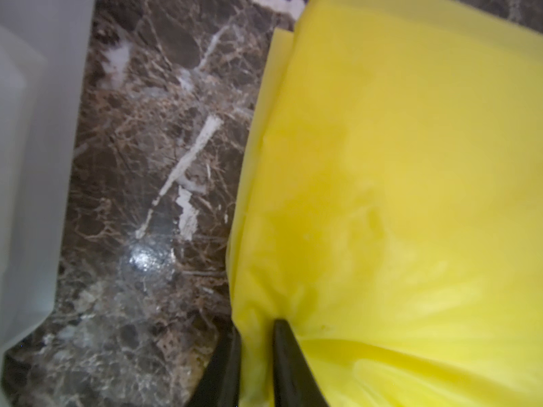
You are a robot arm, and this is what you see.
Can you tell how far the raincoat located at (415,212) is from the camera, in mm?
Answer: 93
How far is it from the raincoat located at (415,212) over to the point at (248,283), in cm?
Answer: 7
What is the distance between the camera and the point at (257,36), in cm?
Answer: 9
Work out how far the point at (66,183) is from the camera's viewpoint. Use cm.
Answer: 8
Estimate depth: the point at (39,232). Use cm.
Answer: 8
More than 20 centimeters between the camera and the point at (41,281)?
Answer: No
